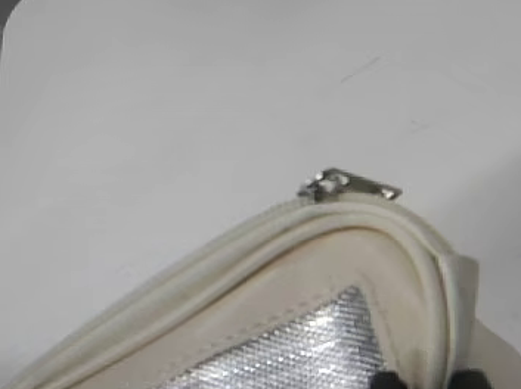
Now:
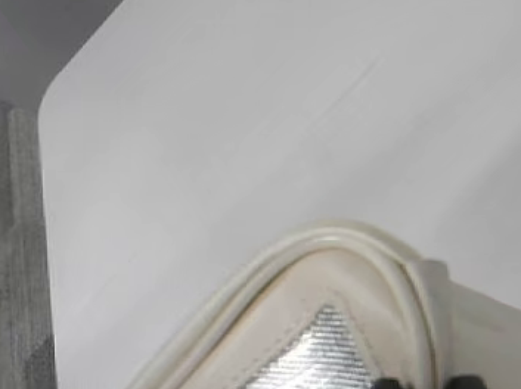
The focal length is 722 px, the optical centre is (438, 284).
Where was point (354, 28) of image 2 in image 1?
[366, 16]
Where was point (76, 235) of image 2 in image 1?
[20, 149]
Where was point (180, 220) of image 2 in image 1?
[140, 160]
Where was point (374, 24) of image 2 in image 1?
[387, 17]
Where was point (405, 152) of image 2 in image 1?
[392, 149]
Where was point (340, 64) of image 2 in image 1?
[344, 47]
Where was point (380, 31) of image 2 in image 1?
[391, 26]
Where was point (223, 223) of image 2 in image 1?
[186, 174]
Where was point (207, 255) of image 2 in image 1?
[161, 203]
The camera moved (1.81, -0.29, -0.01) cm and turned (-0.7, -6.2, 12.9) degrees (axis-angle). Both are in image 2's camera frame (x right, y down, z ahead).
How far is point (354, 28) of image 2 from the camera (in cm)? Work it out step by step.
Same point in image 1: (366, 16)
Lens distortion: small
With the camera's turn undone = (366, 16) rotated by (0.7, 6.2, -12.9) degrees = (385, 23)
Parallax in x = 385 - 354 = 31 px
Pixels from centre = 385 - 438 = -53 px
Depth = (focal length × move right - pixels from centre × move ahead) / parallax = (722 × 1.81 - (-53) × (-0.01)) / 31 = (1306.82 - 0.53) / 31 = 1306.29 / 31 = 42.1 cm
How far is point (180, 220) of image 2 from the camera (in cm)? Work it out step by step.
Same point in image 1: (140, 160)
Lens distortion: small
With the camera's turn undone = (140, 160) rotated by (0.7, 6.2, -12.9) degrees = (207, 215)
Parallax in x = 207 - 180 = 27 px
Pixels from centre = 207 - 438 = -231 px
Depth = (focal length × move right - pixels from centre × move ahead) / parallax = (722 × 1.81 - (-231) × (-0.01)) / 27 = (1306.82 - 2.31) / 27 = 1304.51 / 27 = 48.3 cm
